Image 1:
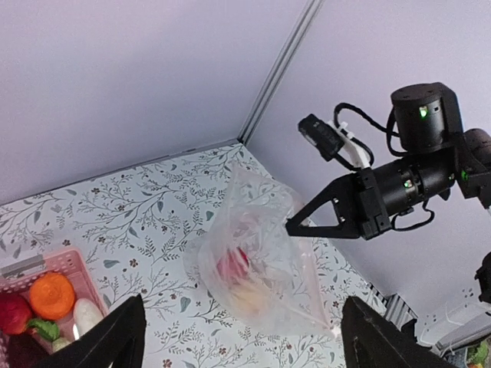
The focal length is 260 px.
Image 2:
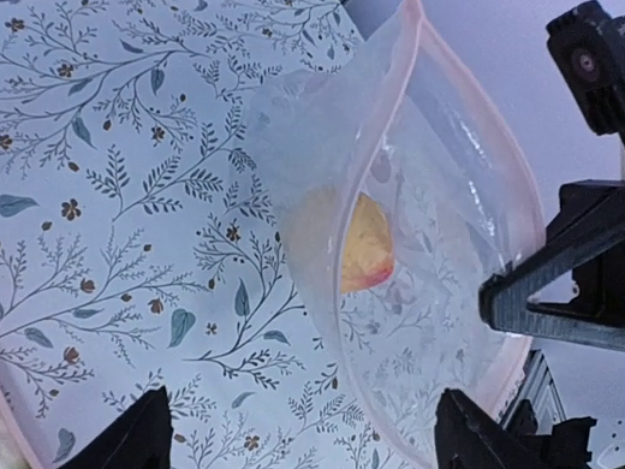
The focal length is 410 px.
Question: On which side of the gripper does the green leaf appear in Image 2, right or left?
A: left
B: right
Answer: A

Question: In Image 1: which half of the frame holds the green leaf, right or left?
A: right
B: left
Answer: B

